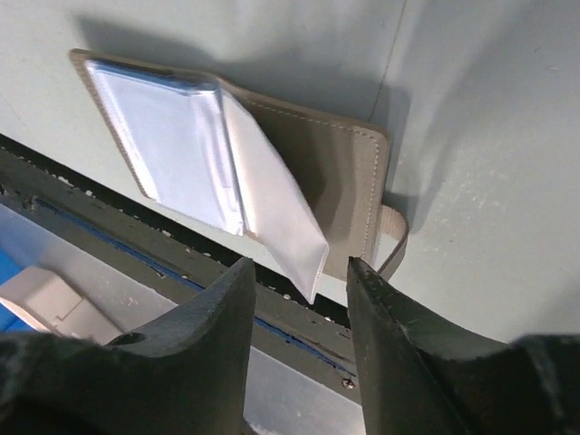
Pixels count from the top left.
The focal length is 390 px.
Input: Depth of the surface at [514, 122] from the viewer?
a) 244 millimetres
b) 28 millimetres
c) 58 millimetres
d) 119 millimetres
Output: d
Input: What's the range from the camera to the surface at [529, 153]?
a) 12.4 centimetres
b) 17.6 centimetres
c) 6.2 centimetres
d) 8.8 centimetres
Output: a
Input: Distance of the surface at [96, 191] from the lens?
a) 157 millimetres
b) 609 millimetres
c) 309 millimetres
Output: c
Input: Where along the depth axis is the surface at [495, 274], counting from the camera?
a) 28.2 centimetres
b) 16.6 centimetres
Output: b
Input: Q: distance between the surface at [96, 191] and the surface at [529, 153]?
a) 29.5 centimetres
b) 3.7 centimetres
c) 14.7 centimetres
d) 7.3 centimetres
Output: a
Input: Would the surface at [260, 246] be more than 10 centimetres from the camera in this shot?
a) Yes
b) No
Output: a
